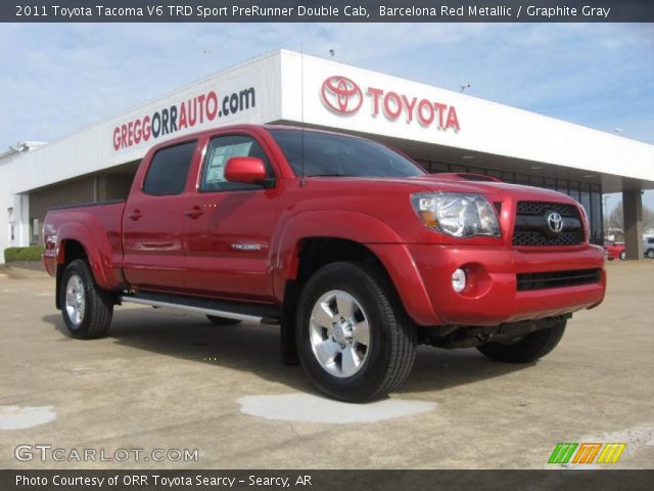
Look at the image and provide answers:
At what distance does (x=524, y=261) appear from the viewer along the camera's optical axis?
3939 mm

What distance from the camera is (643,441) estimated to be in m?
3.30

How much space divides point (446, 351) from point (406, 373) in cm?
224

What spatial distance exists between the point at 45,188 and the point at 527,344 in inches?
1172

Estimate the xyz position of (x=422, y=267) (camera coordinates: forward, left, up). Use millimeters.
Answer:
(3770, -565, -130)

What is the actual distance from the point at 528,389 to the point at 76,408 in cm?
306

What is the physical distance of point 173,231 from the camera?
5.60 m

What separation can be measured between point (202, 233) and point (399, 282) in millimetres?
2072

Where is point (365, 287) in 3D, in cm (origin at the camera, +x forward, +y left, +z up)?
(400, -24, -27)

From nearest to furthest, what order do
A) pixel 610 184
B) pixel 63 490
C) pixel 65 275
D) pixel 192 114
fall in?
pixel 63 490 < pixel 65 275 < pixel 192 114 < pixel 610 184

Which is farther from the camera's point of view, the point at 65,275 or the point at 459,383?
the point at 65,275

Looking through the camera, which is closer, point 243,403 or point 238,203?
point 243,403

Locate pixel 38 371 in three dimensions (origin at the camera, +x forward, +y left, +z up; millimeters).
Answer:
(5262, 2382, -1041)

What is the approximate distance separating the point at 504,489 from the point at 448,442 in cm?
62

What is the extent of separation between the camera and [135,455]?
3188 millimetres

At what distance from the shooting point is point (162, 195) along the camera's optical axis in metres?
5.88

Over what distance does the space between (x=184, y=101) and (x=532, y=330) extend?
1574cm

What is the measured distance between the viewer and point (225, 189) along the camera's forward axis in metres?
5.21

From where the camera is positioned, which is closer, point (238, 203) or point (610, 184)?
point (238, 203)

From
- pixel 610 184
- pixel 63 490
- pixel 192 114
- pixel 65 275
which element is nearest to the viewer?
pixel 63 490

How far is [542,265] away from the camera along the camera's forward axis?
4.05m

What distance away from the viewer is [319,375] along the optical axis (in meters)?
4.25

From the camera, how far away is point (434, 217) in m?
3.81
